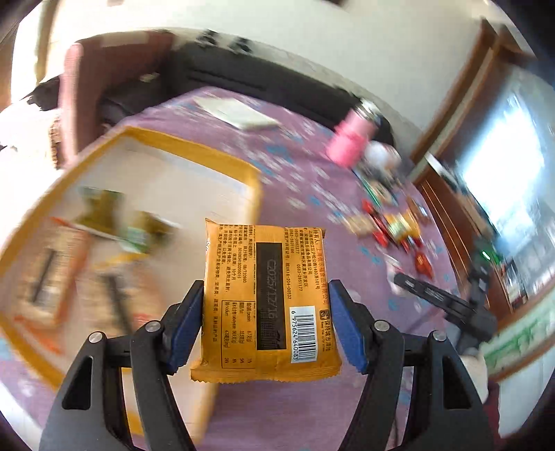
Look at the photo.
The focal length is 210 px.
The z-distance from the camera to point (294,386) is 162 mm.
The z-distance from the camera to point (375,111) is 410 mm.
The z-distance from the camera to point (141,287) is 155 mm.
The z-distance from the camera to point (208,262) is 109 mm.
